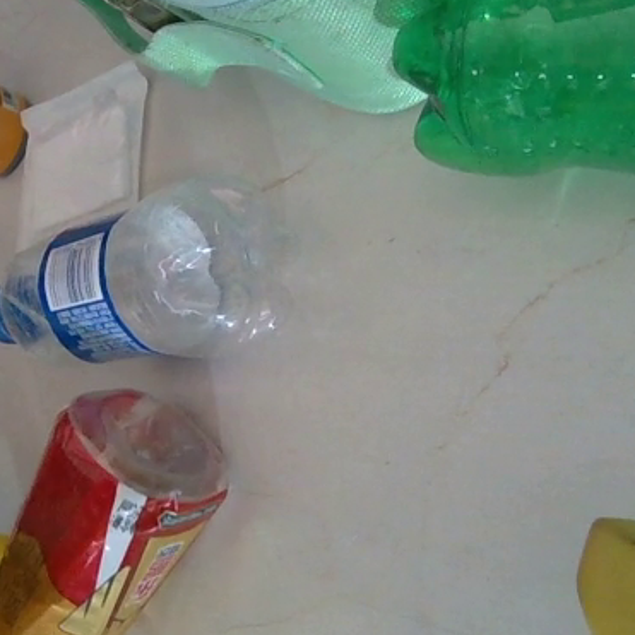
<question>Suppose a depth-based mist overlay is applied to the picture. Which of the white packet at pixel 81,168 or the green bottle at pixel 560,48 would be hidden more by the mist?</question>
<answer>the white packet</answer>
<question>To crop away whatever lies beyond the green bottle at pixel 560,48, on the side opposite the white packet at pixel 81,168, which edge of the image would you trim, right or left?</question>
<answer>right</answer>
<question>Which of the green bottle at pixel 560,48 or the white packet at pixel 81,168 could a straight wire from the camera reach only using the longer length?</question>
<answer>the white packet</answer>
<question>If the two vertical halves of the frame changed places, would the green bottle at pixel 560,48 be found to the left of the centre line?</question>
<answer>yes</answer>
